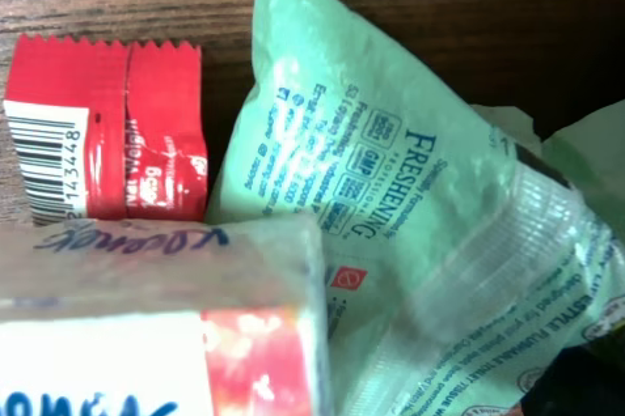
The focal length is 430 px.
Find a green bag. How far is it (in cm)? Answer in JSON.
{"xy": [481, 268], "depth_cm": 6.7}
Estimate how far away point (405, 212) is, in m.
0.068
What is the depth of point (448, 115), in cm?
6.4
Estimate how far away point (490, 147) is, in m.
0.063
